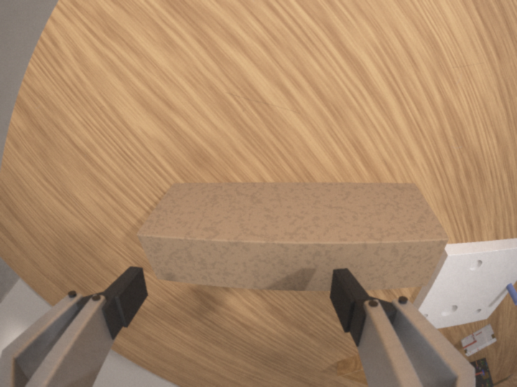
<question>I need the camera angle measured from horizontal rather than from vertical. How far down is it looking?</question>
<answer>57°</answer>
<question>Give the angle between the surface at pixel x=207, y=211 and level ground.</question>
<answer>90°</answer>
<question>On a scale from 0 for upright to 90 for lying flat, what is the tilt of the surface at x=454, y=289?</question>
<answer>90°</answer>
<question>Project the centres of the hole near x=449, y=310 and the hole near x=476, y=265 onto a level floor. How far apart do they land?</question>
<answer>88 mm</answer>
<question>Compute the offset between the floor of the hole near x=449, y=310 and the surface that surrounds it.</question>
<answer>6 mm</answer>
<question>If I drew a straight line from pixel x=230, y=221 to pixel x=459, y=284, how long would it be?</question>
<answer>274 mm</answer>
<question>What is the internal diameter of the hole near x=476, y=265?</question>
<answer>17 mm</answer>
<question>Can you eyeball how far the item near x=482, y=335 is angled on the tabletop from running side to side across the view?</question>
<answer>48°</answer>
